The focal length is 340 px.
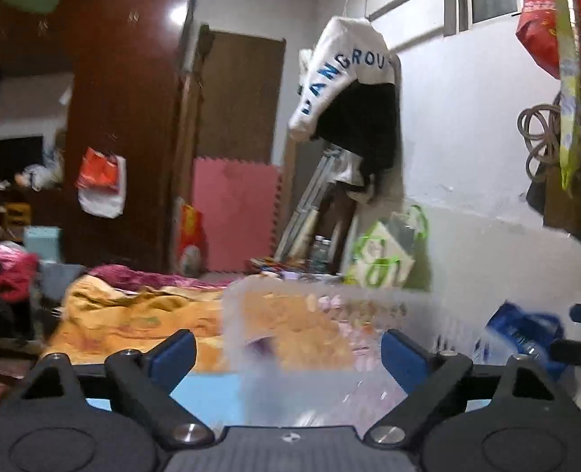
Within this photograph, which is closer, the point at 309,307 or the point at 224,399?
the point at 224,399

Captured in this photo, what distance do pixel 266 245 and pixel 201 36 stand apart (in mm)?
1975

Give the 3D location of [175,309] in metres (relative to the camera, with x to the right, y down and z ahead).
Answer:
(-0.378, 0.238, 1.039)

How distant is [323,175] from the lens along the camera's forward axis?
191.7cm

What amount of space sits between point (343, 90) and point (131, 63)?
64.69 inches

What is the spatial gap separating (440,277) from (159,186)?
6.181 ft

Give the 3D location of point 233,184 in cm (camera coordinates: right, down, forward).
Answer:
(-46.9, -43.1, 273.3)

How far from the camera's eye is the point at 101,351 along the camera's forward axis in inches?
29.43

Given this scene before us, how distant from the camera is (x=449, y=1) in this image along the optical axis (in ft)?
3.273

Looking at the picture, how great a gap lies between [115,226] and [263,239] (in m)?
1.252

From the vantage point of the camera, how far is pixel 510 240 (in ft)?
2.573

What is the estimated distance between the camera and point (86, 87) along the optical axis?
1878 mm

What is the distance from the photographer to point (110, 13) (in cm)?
177.2

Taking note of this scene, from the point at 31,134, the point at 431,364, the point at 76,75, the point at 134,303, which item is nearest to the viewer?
the point at 431,364

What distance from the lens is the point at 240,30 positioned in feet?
8.380

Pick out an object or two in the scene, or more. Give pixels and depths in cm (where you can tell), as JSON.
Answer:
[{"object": "orange patterned bedcover", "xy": [139, 321], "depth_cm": 89.5}, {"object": "dark wooden wardrobe", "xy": [122, 119], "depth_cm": 201.3}, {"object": "pink foam mat", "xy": [234, 213], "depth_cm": 276.7}, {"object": "clear plastic basket", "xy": [314, 335]}]

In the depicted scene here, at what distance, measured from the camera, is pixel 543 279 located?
0.663 meters

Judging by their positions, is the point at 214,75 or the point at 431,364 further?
the point at 214,75
